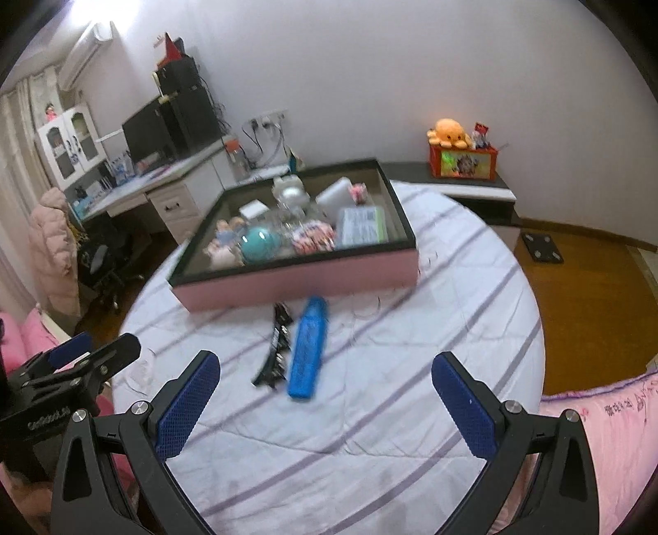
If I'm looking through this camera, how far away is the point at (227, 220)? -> That's 42cm.
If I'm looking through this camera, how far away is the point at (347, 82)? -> That's 96cm.
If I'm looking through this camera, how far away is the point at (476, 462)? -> That's 12cm.
